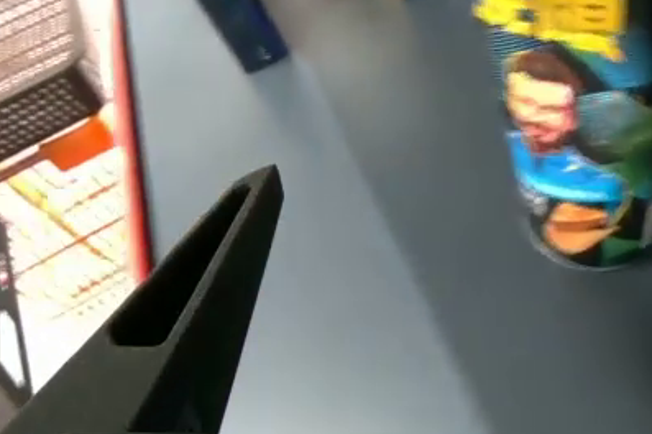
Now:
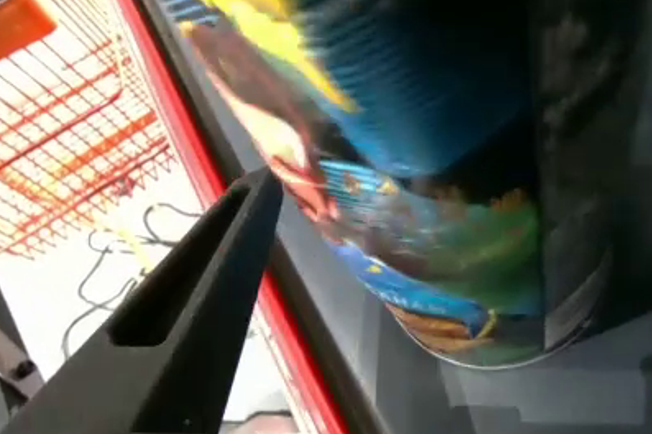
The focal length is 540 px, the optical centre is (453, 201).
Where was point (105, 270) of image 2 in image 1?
hidden
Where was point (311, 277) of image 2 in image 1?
out of view
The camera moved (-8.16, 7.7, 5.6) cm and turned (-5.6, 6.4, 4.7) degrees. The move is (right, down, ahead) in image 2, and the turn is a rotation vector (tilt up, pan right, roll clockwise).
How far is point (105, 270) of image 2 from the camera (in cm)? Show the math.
Same point in image 1: hidden, so can't triangulate
Depth: about 119.3 cm
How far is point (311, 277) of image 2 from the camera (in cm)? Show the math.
Same point in image 1: out of view, so can't triangulate
Depth: about 16.8 cm
